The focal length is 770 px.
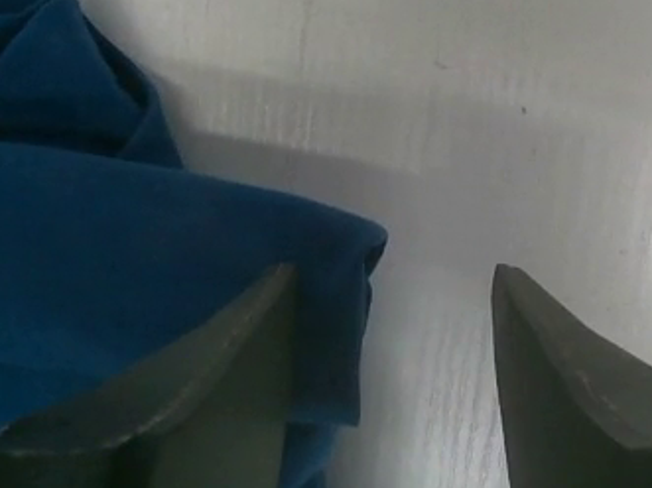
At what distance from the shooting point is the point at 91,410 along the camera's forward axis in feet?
0.274

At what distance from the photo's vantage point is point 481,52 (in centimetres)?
20.0

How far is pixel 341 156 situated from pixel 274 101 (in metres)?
0.025

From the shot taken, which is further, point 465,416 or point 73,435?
point 465,416

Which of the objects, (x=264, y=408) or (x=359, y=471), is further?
(x=359, y=471)

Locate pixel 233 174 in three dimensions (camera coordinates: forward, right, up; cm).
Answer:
(22.5, -2.6, 2.1)

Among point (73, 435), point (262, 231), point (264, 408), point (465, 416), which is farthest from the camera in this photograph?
point (465, 416)

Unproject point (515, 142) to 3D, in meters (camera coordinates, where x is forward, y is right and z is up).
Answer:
(0.200, 0.050, 0.027)

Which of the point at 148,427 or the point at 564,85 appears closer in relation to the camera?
the point at 148,427

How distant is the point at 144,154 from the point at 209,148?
2.1cm

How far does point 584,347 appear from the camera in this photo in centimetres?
9.9

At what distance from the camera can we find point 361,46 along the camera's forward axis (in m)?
0.209

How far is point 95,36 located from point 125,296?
3.53 inches

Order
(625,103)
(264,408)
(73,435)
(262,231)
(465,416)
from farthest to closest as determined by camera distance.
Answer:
(465,416), (625,103), (262,231), (264,408), (73,435)

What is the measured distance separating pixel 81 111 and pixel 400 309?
0.332 ft

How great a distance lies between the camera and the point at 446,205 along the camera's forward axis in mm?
208

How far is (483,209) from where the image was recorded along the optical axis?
205mm

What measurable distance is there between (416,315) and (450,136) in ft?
0.165

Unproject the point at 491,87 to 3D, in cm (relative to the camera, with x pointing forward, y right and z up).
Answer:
(20.1, 4.4, 4.2)

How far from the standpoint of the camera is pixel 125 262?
0.169 m

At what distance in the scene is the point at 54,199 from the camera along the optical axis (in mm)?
172

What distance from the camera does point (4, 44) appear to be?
209 mm

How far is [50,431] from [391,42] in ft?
0.516
